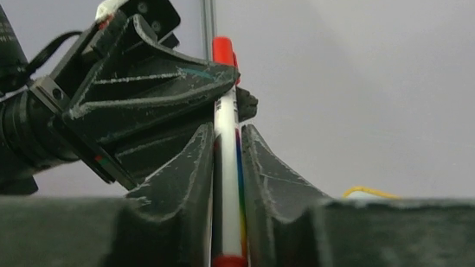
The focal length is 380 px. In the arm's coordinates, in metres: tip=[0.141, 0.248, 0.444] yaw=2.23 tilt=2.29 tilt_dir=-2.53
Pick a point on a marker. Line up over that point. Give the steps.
Marker: at (229, 264)
Spot straight below the gripper: (227, 130)
Offset right in the picture ≈ 0.001 m
Offset up in the picture ≈ -0.066 m
Picture right, in the arm's axes = (cos(yaw), sin(yaw)) = (cos(2.23), sin(2.23)) = (-0.612, 0.790)
Picture up, in the arm's axes = (-sin(yaw), cos(yaw)) = (-0.790, -0.612)
Move = offset right × picture right + offset up × picture up = 0.001 × (-0.612, 0.790) + (-0.066) × (-0.790, -0.612) = (0.052, 0.041) m
Goal = tip + move = (0.141, 0.248) + (0.052, 0.041) = (0.193, 0.289) m
Distance to move = √(0.052² + 0.041²) = 0.066 m
Lined up to begin with (within 0.02 m)? 0.066 ≥ 0.02, so no
